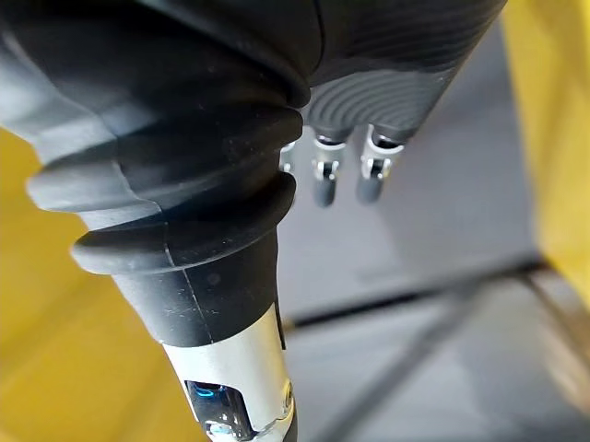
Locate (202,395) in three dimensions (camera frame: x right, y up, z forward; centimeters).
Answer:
(-2.8, -5.4, 9.1)

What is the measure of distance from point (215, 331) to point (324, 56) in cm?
8.2

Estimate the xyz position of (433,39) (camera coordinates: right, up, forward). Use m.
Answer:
(0.034, 0.045, 0.065)

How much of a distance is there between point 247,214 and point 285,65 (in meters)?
0.03

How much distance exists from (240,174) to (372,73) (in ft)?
0.16

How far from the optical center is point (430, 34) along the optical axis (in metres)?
0.06

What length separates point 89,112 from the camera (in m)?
0.05

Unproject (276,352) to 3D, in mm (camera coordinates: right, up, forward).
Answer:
(-4, -45, 104)

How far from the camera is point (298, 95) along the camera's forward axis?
0.07 metres

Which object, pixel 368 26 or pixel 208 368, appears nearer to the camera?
pixel 368 26

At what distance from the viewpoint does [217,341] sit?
90 mm

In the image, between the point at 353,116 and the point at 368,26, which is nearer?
the point at 368,26

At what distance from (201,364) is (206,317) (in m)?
0.02

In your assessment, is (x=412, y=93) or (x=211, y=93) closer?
(x=211, y=93)

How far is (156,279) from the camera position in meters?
0.07

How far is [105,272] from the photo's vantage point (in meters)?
0.06

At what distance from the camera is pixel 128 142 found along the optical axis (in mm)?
53

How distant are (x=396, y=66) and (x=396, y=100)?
0.69 inches

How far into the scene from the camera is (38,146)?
0.178 ft

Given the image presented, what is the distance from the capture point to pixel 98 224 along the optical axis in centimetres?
6.3
